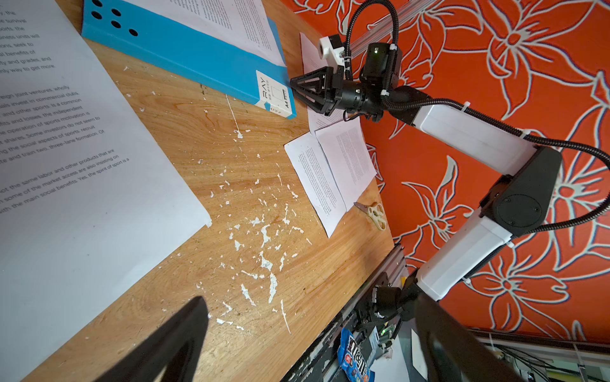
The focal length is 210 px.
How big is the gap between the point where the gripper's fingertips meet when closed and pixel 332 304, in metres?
0.376

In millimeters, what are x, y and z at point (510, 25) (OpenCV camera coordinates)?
(556, -410, 590)

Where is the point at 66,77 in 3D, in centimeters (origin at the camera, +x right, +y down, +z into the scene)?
(-23.4, -9.5, 20.5)

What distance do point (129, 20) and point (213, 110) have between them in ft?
0.406

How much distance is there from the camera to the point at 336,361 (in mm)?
402

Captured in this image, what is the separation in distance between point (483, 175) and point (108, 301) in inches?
33.73

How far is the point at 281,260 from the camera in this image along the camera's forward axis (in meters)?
0.355

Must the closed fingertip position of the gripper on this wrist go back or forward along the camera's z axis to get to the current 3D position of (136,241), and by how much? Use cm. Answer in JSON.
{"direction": "forward", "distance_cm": 12.2}

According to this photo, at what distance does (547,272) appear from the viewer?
0.589 meters

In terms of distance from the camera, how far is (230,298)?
0.276 metres

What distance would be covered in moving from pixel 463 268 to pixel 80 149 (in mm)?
575

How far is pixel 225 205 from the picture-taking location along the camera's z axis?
0.299 metres

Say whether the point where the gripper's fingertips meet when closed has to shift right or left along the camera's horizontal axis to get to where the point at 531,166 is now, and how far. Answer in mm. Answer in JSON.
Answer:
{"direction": "right", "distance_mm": 328}

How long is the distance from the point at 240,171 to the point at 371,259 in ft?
1.449

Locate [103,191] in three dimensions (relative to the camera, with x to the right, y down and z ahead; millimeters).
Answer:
(-199, 7, 206)

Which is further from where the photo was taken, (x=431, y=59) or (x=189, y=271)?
(x=431, y=59)

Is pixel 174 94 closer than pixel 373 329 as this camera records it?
Yes

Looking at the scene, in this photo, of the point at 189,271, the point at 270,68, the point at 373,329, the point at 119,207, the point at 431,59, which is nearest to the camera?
the point at 119,207

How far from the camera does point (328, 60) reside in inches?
18.42

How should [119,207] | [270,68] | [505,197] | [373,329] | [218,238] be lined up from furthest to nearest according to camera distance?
[373,329] > [270,68] > [505,197] > [218,238] > [119,207]

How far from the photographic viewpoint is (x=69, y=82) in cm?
20.6

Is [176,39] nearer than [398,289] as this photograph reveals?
Yes

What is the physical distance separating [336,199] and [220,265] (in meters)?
0.321

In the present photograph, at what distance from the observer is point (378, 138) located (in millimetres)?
840

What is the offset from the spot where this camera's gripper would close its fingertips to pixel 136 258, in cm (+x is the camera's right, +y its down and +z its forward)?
(-17.3, 1.8, 11.9)

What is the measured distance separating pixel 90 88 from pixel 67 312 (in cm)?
19.5

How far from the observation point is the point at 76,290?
179 millimetres
